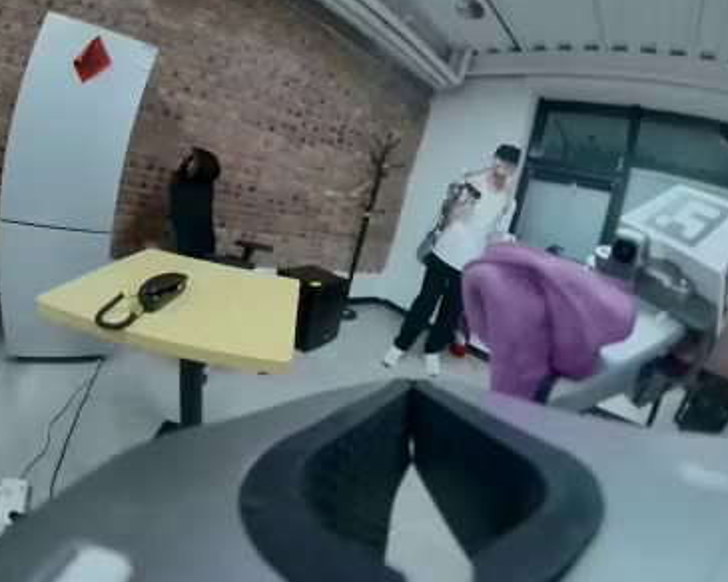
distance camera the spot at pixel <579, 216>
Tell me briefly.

218.7 centimeters from the camera.

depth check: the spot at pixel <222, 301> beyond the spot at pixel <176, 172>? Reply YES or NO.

NO

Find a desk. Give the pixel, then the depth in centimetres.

<242, 315>, 77.4 centimeters

